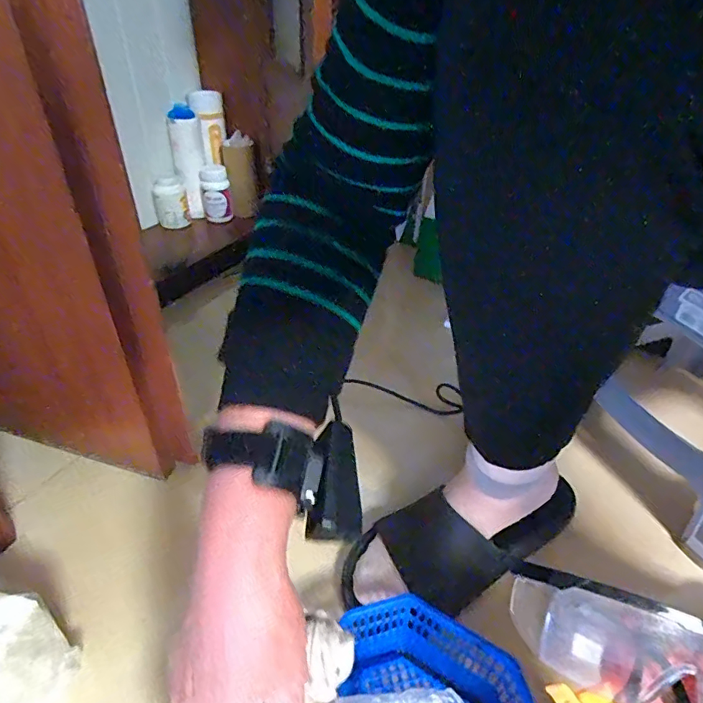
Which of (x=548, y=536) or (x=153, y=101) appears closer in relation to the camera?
(x=548, y=536)

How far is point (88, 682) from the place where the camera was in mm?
396

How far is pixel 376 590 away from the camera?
44.5cm

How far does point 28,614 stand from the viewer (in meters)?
0.358

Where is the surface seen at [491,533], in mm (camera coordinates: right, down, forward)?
(133, 174, 458)

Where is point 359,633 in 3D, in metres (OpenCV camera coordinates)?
(0.007, 0.235, 0.400)

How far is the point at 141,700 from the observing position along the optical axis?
39.3 cm

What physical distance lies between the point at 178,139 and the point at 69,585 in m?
0.891

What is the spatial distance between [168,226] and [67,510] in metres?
0.728

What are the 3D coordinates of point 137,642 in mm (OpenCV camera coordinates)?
(-189, 256, 423)

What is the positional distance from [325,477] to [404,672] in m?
0.233

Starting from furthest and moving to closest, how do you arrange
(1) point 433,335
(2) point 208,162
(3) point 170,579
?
(2) point 208,162
(1) point 433,335
(3) point 170,579

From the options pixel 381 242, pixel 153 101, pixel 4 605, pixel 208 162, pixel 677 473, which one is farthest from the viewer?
pixel 208 162

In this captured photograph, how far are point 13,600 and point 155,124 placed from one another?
978 millimetres

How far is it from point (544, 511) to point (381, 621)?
0.646 feet

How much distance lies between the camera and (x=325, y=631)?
11.13 inches

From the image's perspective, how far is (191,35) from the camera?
955 mm

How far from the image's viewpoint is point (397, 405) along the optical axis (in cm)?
68.5

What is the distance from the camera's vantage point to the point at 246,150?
3.594 ft

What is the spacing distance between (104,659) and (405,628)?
0.259m

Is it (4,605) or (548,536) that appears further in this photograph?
(548,536)

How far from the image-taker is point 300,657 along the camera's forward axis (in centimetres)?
24.7
